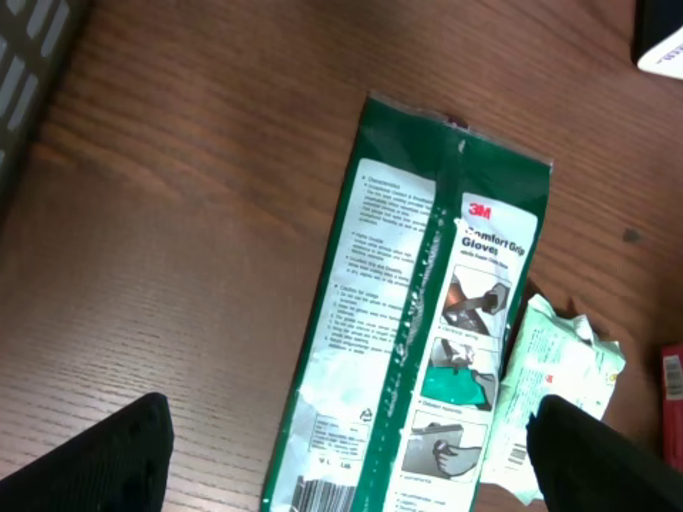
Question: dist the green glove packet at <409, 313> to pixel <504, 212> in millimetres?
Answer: about 89 millimeters

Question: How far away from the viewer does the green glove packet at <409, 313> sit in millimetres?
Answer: about 287 millimeters

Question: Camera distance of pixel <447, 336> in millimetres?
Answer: about 289 millimeters

